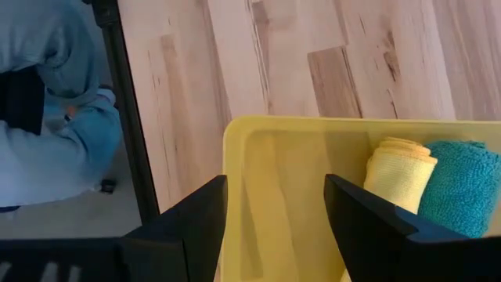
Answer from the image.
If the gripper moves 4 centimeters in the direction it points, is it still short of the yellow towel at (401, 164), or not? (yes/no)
yes
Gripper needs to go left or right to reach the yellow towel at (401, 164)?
Right for the yellow towel at (401, 164).
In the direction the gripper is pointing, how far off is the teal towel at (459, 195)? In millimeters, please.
83 millimeters ahead.
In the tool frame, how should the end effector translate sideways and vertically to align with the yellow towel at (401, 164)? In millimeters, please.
In the end effector's frame, pointing the fingers straight at the yellow towel at (401, 164) calls for a shift of 110 millimeters right and 31 millimeters down.
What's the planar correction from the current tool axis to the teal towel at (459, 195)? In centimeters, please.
In the gripper's frame, pointing the fingers straight at the teal towel at (459, 195) calls for a shift of 16.2 centimeters right and 5.8 centimeters down.
